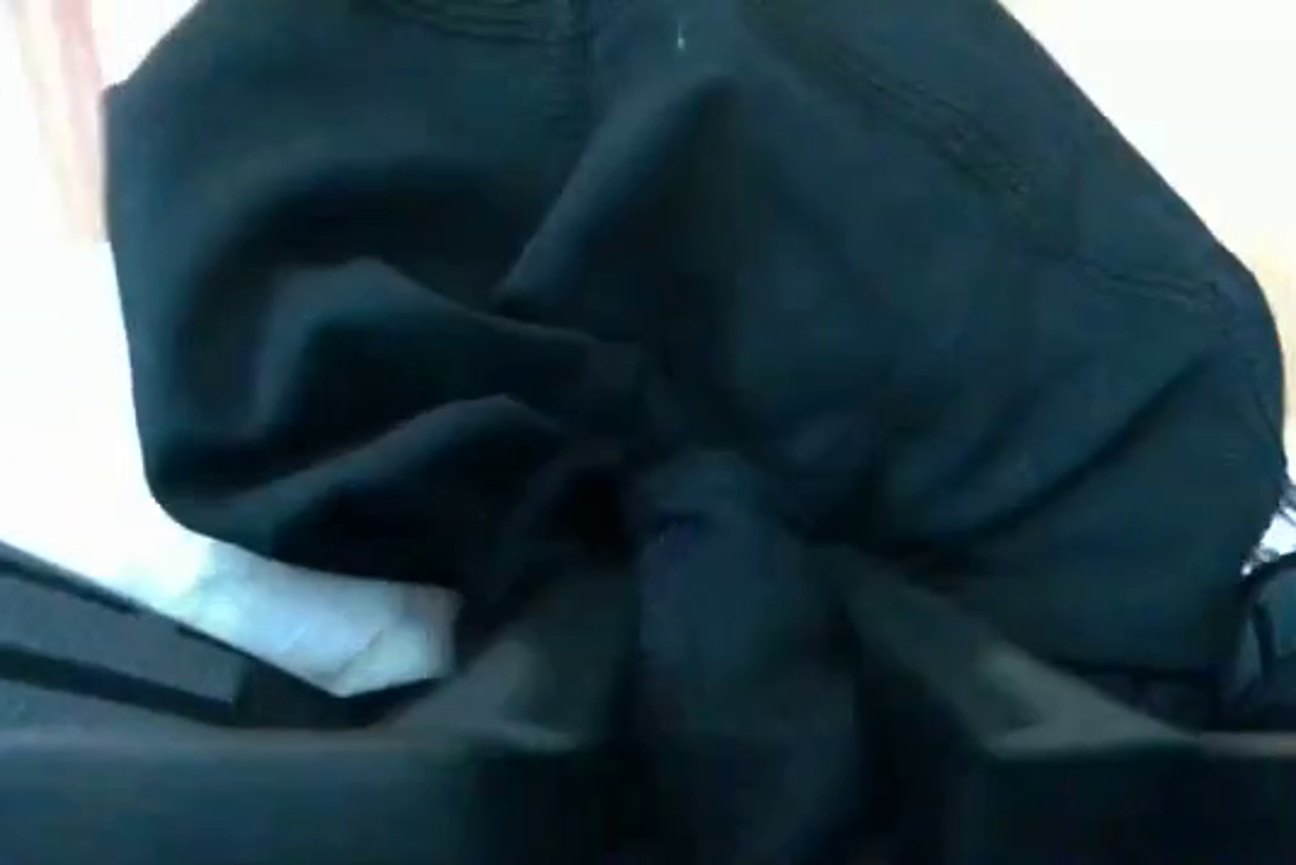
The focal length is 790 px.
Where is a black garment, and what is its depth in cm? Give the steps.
Position in the image: (710, 301)
Edge pixels: (141, 434), (1280, 434)
Span in pixels = 1280 - 141 = 1139 px
Real span: about 15.1 cm
Distance = focal length * real span / span in pixels = 790 * 15.1 / 1139 = 10.5 cm
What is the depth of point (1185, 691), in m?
0.11
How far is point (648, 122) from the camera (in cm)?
9.1
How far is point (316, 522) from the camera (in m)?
0.10
